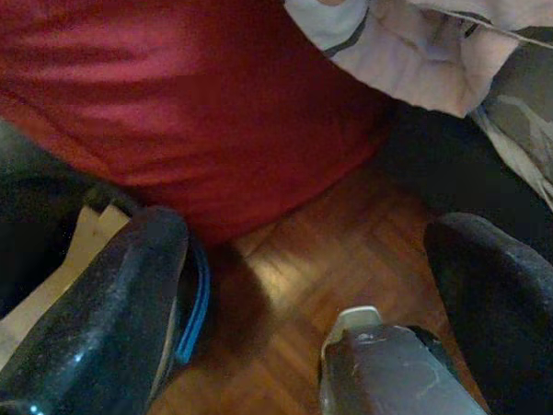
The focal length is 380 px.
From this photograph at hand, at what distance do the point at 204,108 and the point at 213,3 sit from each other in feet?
0.30

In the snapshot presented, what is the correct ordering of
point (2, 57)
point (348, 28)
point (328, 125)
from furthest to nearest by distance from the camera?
point (328, 125) → point (348, 28) → point (2, 57)

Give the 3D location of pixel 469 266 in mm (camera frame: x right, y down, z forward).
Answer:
(43, 13, 81)

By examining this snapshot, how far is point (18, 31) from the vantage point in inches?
7.17

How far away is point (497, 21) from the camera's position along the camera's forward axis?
0.23 metres

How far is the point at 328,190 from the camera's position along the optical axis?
612mm

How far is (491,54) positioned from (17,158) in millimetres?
448

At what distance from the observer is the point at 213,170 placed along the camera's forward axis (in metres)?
0.40

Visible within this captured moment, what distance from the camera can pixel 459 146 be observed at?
0.39 meters

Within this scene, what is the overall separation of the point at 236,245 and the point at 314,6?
42.4cm

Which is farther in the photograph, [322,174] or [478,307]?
[322,174]

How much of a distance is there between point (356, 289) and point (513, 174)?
300 millimetres

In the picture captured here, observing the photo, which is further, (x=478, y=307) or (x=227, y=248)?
(x=227, y=248)

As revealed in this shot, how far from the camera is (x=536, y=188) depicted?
33.4 centimetres

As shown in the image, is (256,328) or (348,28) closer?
(348,28)

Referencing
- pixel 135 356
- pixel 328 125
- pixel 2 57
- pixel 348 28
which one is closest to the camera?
pixel 135 356

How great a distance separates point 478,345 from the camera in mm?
78

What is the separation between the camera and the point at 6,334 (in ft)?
1.45

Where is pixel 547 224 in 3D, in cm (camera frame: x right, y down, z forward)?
(27.0, 1.7, 36.0)

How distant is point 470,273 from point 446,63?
0.871ft

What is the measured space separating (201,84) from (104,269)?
0.821 feet

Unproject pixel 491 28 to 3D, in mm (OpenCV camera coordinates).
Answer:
(136, -114, 230)

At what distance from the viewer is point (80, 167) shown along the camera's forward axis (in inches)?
13.08
